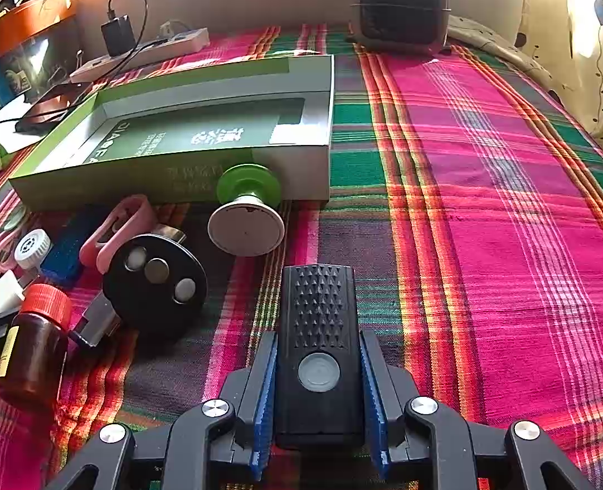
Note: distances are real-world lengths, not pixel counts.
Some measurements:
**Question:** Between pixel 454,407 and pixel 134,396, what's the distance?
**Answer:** 12.5 centimetres

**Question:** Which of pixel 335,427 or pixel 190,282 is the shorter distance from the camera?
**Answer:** pixel 335,427

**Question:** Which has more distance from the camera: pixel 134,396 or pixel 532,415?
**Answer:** pixel 134,396

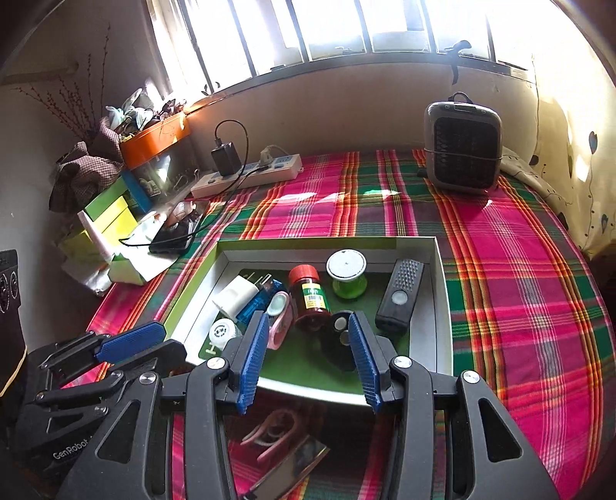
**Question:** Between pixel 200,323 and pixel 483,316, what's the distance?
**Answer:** 27.9 centimetres

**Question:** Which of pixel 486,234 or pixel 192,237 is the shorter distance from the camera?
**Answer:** pixel 486,234

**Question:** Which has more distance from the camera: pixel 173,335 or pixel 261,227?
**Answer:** pixel 261,227

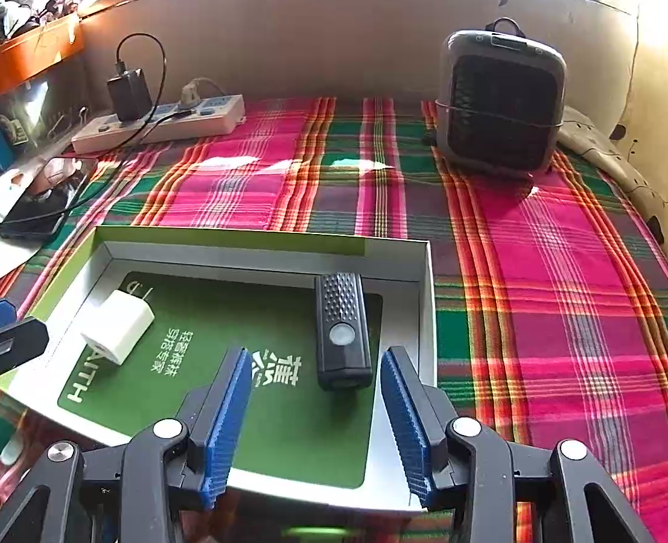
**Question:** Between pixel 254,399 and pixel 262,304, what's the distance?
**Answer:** 6.4 centimetres

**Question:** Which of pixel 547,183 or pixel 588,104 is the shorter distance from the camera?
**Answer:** pixel 547,183

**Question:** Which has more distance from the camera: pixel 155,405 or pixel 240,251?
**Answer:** pixel 240,251

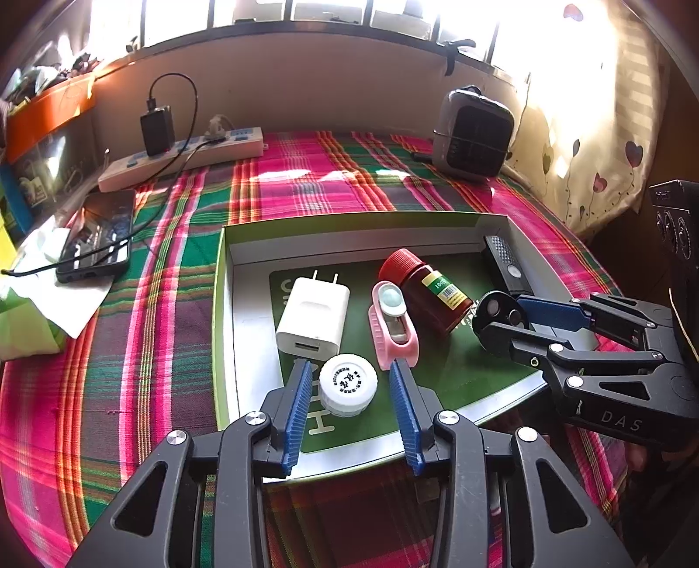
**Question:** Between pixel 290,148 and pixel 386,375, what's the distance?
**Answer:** 34.0 centimetres

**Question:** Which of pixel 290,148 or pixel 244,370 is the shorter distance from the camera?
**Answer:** pixel 244,370

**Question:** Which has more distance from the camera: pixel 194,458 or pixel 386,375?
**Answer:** pixel 386,375

